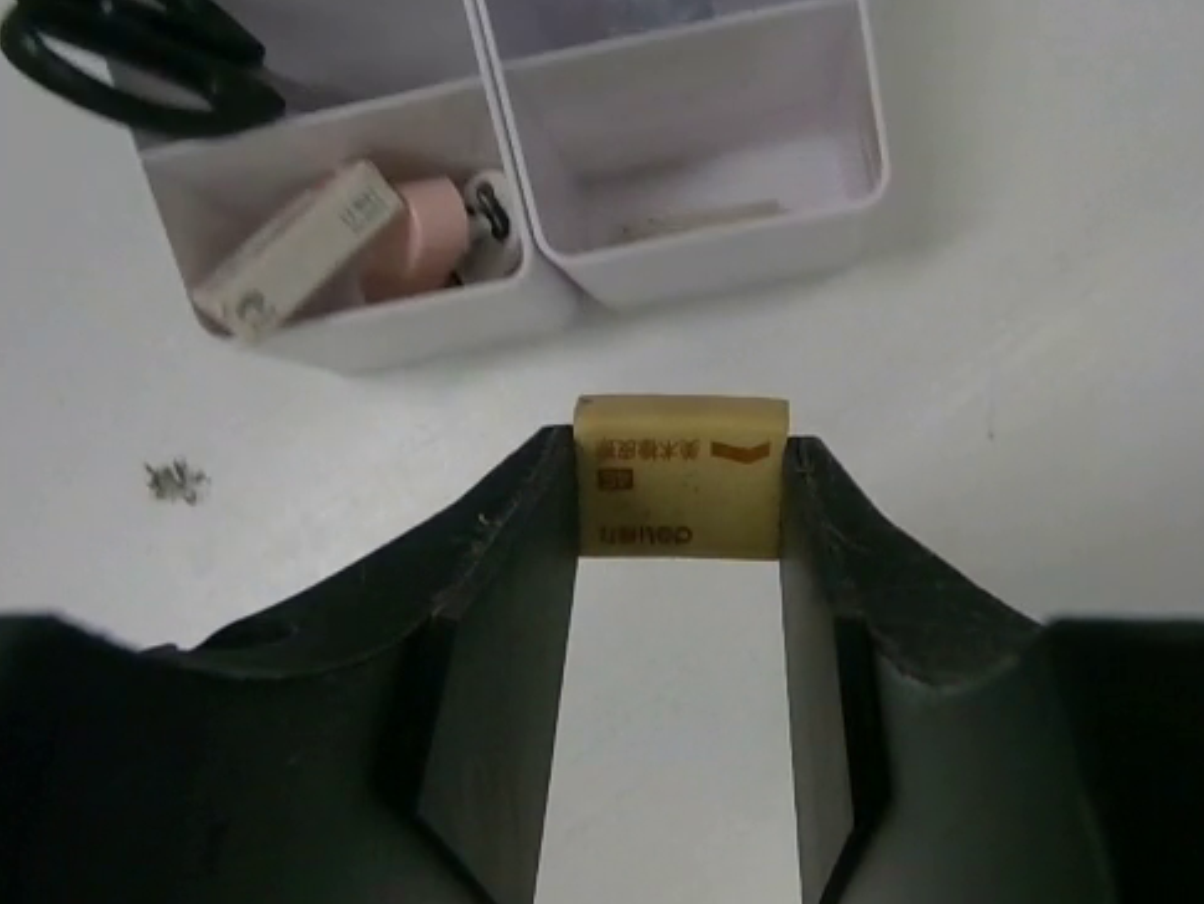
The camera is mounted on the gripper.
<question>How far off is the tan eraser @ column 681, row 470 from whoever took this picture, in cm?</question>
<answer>13.9 centimeters.</answer>
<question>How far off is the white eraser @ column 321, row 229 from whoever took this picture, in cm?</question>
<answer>24.8 centimeters.</answer>
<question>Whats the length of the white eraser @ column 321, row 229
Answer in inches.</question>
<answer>2.1 inches.</answer>
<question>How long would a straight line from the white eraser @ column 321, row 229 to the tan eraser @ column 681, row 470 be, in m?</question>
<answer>0.153 meters.</answer>
